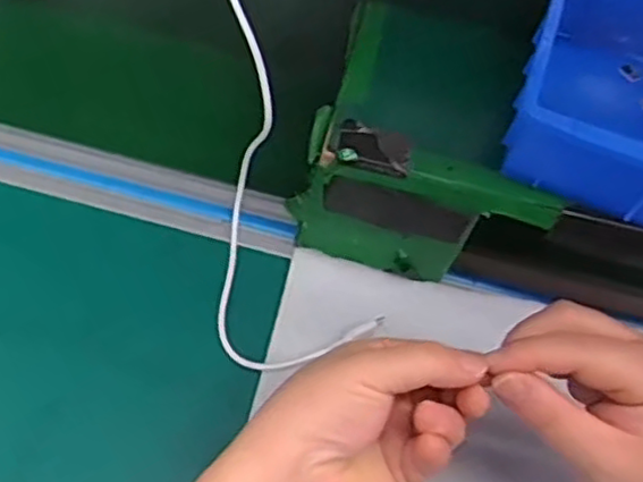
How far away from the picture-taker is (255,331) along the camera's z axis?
1.451ft

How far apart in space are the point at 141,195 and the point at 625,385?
305mm

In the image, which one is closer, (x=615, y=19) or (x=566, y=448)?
(x=566, y=448)

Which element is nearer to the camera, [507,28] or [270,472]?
[270,472]

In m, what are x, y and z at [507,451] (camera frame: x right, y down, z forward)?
(0.098, 0.113, 0.425)

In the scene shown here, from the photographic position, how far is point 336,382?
1.052 feet

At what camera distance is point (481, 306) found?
0.473 metres

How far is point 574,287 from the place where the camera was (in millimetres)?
518

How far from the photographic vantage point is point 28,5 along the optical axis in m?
0.620

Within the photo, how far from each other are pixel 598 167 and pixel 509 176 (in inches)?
2.01

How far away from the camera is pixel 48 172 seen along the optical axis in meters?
0.481

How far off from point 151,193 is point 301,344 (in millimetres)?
146

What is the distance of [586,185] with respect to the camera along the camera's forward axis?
0.383m

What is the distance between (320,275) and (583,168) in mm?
168

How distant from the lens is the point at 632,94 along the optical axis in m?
0.456

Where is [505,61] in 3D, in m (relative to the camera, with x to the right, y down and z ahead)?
(0.114, -0.114, 0.479)

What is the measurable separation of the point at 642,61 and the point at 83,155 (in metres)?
0.359

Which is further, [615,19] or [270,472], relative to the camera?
[615,19]

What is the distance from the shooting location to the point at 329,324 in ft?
1.471

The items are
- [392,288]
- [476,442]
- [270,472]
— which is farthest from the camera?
[392,288]

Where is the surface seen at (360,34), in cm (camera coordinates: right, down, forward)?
(2.1, -12.2, 43.8)

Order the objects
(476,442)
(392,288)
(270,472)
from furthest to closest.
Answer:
(392,288)
(476,442)
(270,472)

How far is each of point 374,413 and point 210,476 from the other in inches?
2.93
